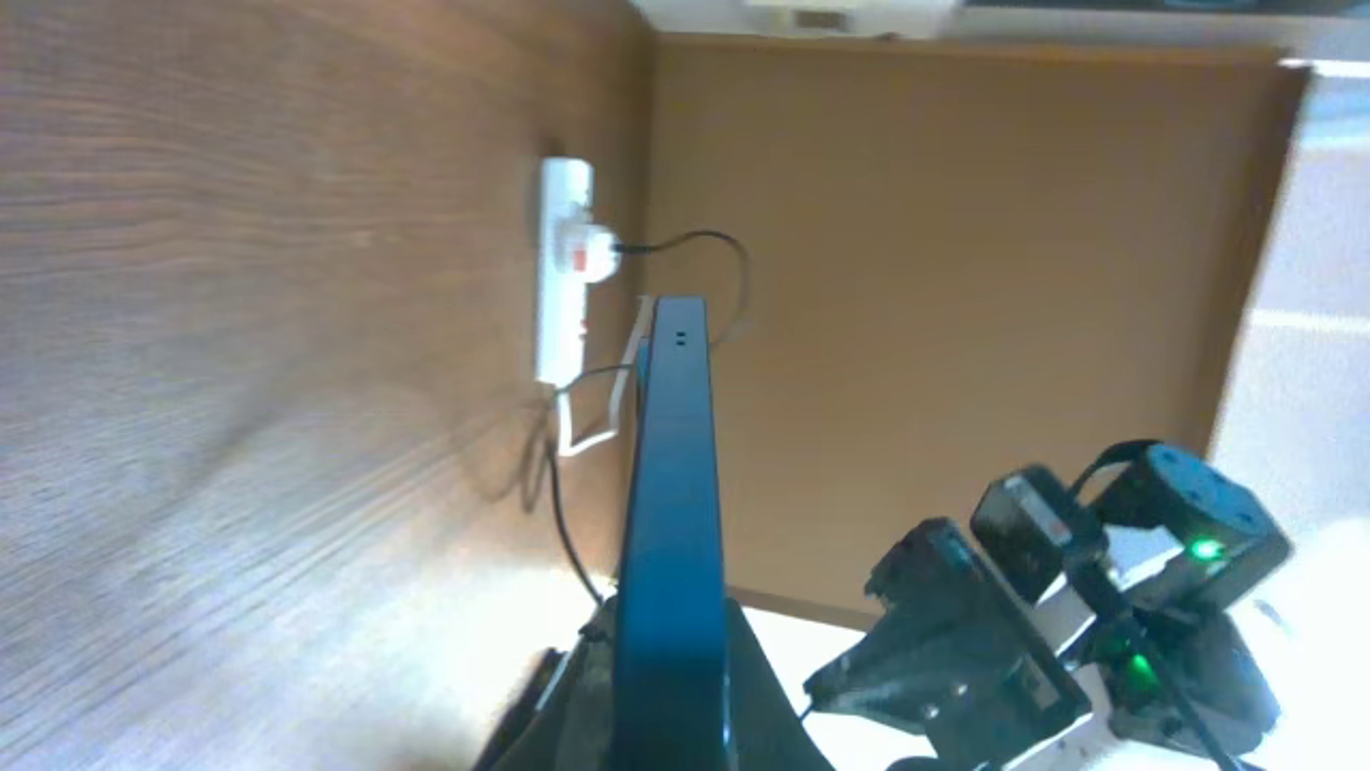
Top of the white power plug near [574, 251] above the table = 56 mm.
